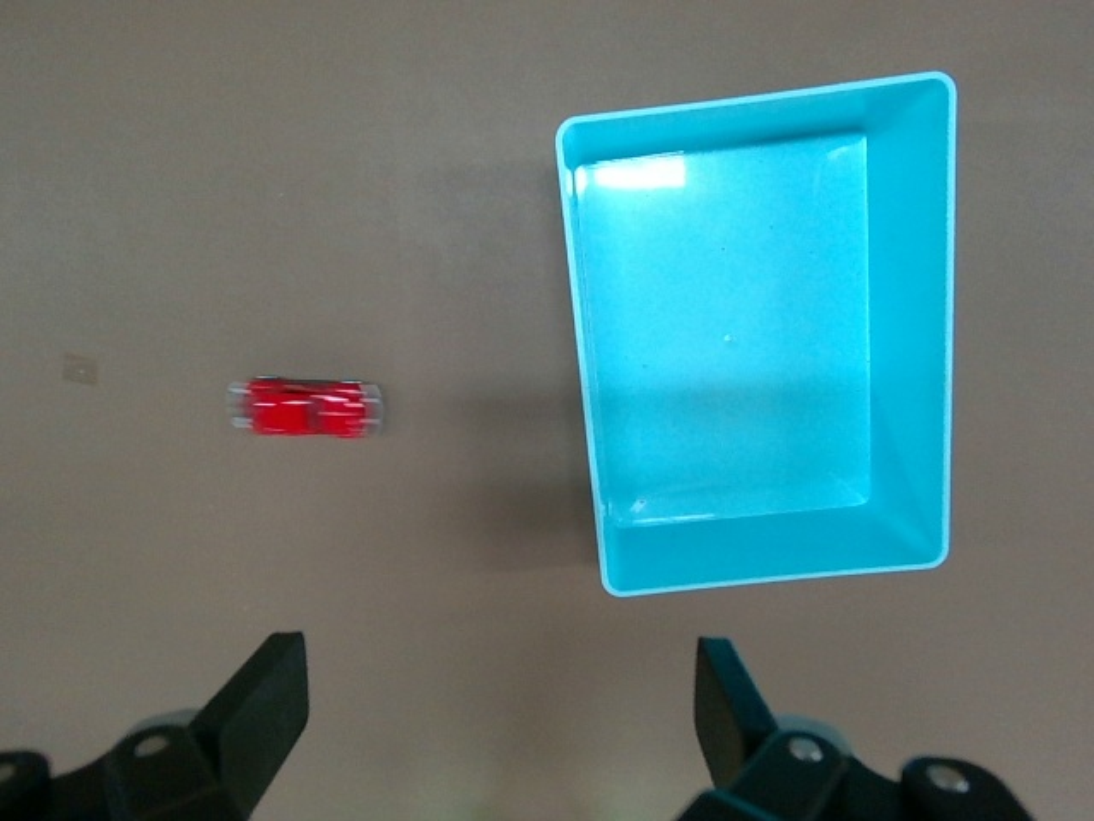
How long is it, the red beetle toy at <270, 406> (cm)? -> It's 12.8 cm long.
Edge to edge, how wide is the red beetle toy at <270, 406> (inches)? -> 1.7 in wide.
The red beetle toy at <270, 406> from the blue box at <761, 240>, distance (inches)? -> 16.1 in
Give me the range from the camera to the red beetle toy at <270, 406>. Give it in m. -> Approximately 0.530 m.
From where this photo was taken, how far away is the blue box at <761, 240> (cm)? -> Maybe 50.8 cm.
